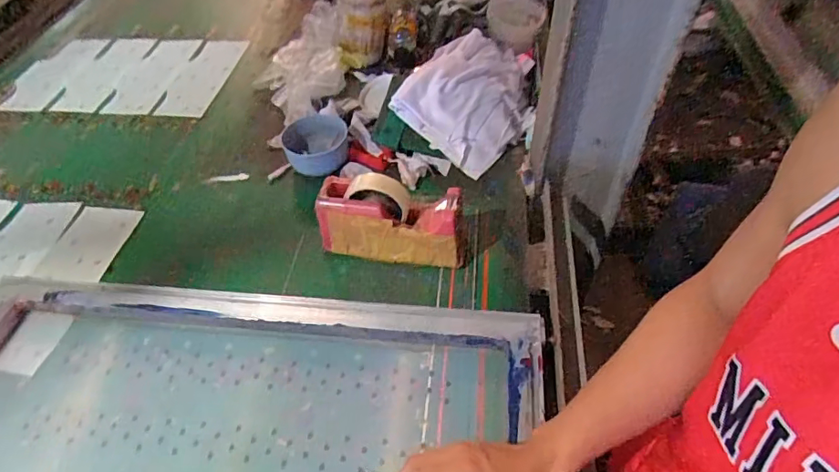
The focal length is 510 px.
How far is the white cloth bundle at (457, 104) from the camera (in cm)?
91.1
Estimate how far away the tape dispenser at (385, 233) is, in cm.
70.5
